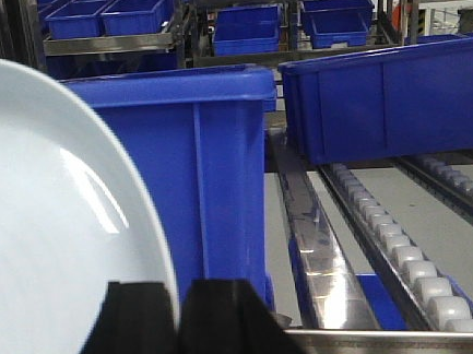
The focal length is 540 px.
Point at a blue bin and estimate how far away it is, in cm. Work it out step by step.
Position in the image: (441, 95)
Opposite edges: (400, 47), (412, 153)
Size in pixels = sqrt((412 - 400)**2 + (153 - 47)**2) = 107 px
Physical size ~ 17.5 cm
Distance from the camera = focal length * physical size / size in pixels = 540 * 17.5 / 107 = 88.3 cm
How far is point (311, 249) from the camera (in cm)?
45.1
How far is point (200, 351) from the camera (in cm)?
9.1
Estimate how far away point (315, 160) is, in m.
0.927
